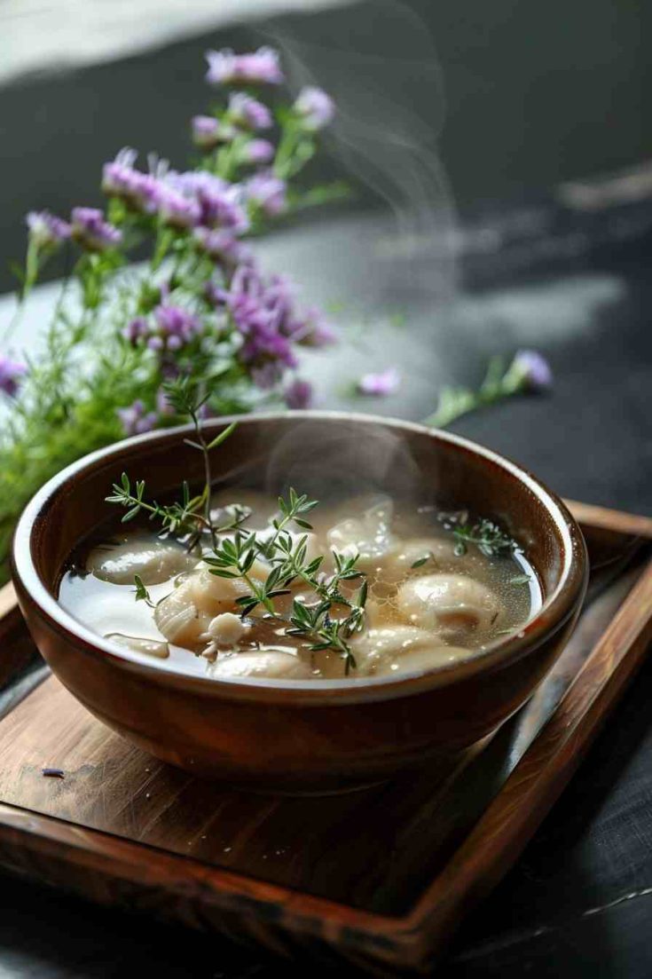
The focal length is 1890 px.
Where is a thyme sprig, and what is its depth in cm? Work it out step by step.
Pixel: (253, 547)
Edges: (123, 473), (356, 664)
Span in pixels = √((356 − 123)² + (664 − 473)²) = 301 px
Actual span ≈ 8.9 cm
Depth = focal length × actual span ÷ span in pixels = 1890 × 8.9 ÷ 301 = 55.9 cm
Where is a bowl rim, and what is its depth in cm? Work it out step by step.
Pixel: (309, 688)
Edges: (15, 575), (583, 590)
Span in pixels = √((583 − 15)² + (590 − 575)²) = 568 px
Actual span ≈ 15.5 cm
Depth = focal length × actual span ÷ span in pixels = 1890 × 15.5 ÷ 568 = 51.6 cm
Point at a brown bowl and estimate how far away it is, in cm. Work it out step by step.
Pixel: (302, 710)
Edges: (25, 616), (580, 596)
Span in pixels = √((580 − 25)² + (616 − 596)²) = 555 px
Actual span ≈ 15.3 cm
Depth = focal length × actual span ÷ span in pixels = 1890 × 15.3 ÷ 555 = 52.1 cm
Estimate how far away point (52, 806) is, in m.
0.535
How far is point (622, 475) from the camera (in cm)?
77.5
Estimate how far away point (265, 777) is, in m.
0.512
